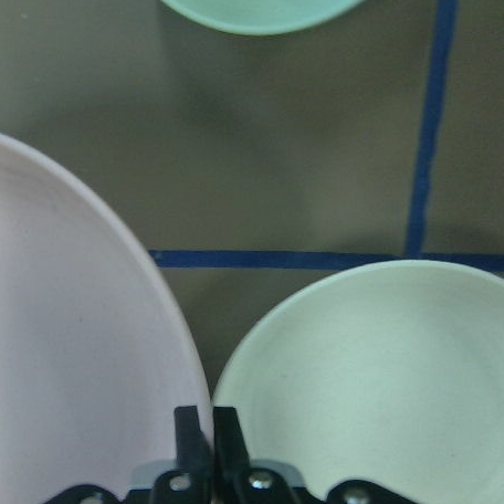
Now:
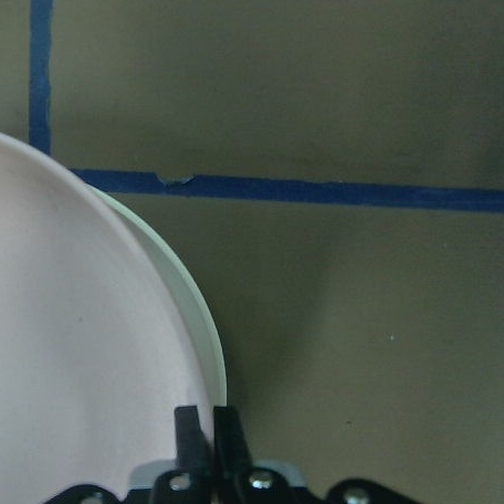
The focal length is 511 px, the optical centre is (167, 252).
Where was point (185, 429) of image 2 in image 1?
on the gripper
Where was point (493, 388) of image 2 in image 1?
out of view
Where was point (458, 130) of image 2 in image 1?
out of view
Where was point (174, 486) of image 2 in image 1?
on the gripper
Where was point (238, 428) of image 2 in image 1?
on the gripper
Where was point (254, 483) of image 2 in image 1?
on the gripper
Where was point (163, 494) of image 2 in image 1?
on the gripper
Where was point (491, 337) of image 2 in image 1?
out of view
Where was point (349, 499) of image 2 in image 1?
on the gripper
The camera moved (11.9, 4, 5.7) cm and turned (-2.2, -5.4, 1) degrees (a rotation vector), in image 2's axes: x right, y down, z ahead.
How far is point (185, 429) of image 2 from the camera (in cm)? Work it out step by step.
Same point in image 1: it moves with the camera, so can't triangulate
Depth by eye ≈ 14.3 cm
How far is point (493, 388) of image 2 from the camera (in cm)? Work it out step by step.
Same point in image 1: out of view, so can't triangulate
Depth by eye ≈ 22.1 cm
